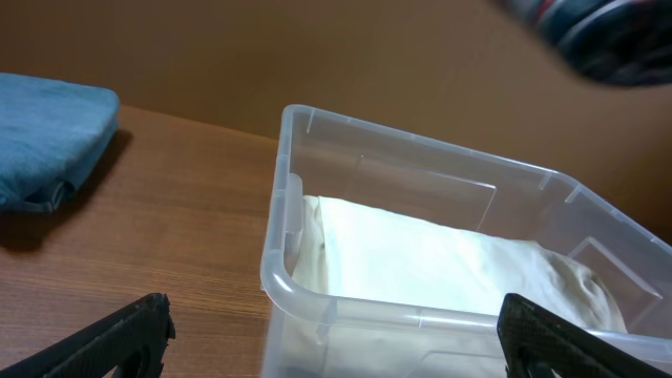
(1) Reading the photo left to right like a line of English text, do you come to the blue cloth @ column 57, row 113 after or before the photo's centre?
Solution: Before.
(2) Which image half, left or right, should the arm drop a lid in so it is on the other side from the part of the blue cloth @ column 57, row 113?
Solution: Right.
